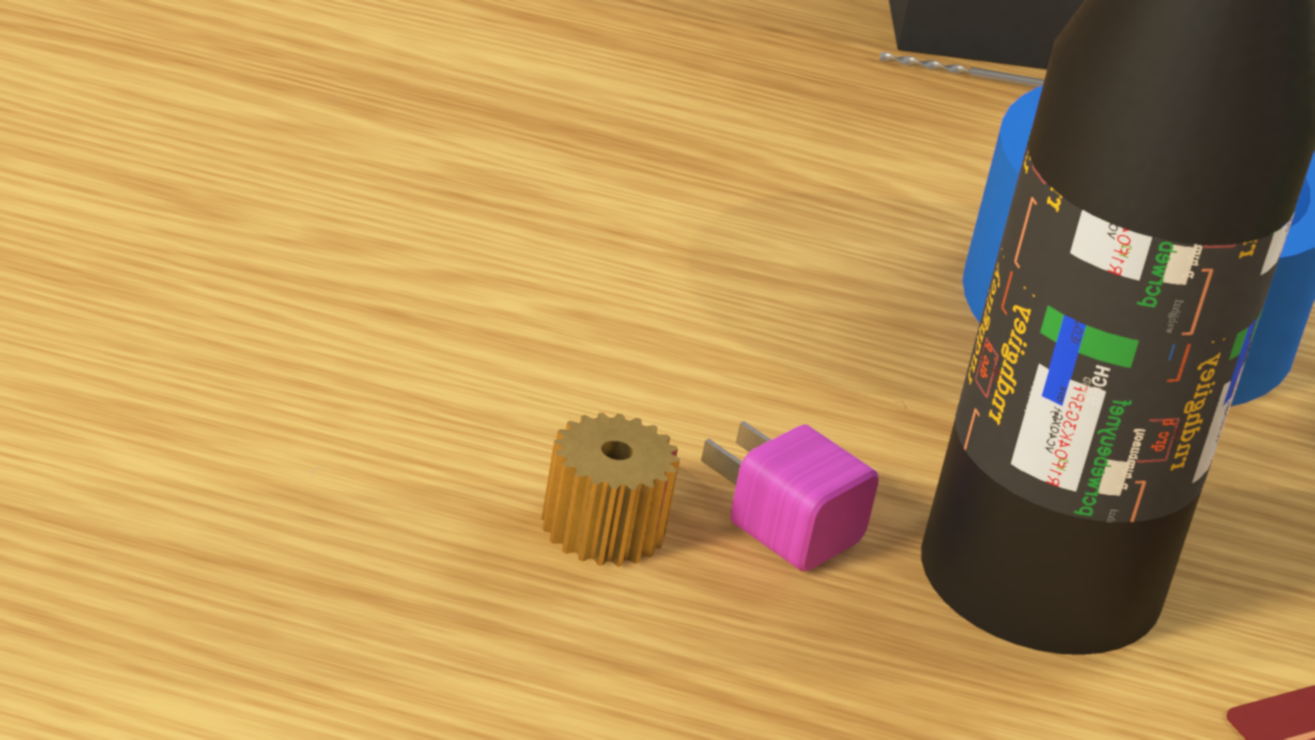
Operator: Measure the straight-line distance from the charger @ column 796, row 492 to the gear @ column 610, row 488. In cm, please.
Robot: 4.5 cm
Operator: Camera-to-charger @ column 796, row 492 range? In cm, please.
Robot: 66.3 cm
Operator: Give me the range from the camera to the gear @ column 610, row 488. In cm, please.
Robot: 65.1 cm
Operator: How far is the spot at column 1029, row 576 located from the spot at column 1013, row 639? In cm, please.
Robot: 1.9 cm
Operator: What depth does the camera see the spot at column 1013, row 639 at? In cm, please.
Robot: 66.2 cm
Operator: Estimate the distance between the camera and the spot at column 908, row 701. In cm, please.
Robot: 64.1 cm
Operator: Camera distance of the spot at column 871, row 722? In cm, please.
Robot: 63.2 cm
